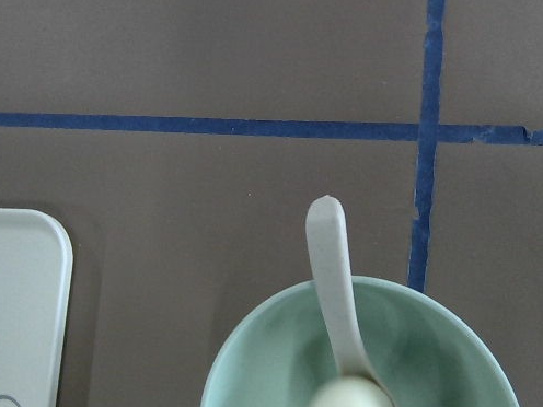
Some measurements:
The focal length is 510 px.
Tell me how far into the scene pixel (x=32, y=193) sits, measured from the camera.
About 14 in from the camera.
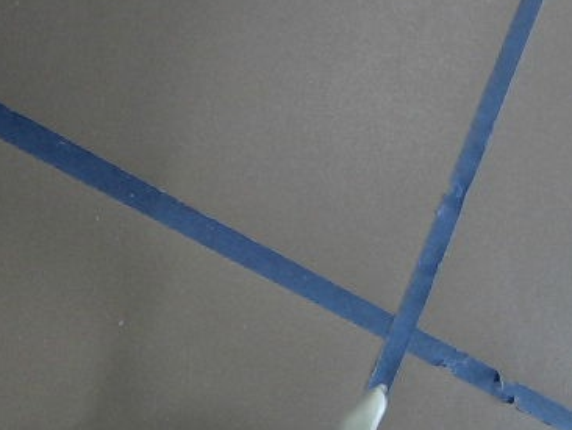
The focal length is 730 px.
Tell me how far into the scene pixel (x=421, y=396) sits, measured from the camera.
About 11 in from the camera.
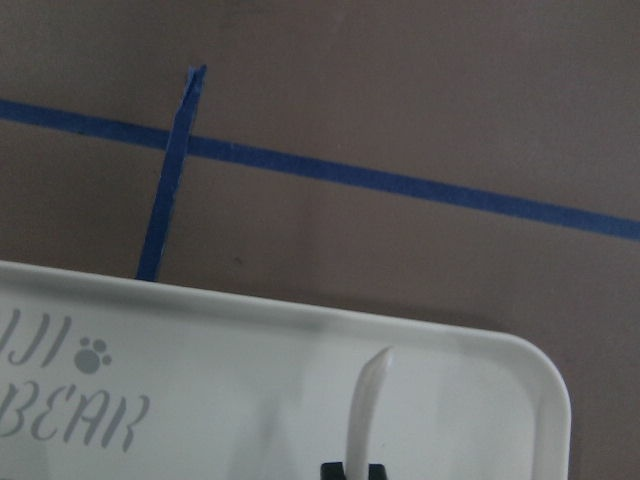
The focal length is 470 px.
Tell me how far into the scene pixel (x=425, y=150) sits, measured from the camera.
About 9 in from the camera.
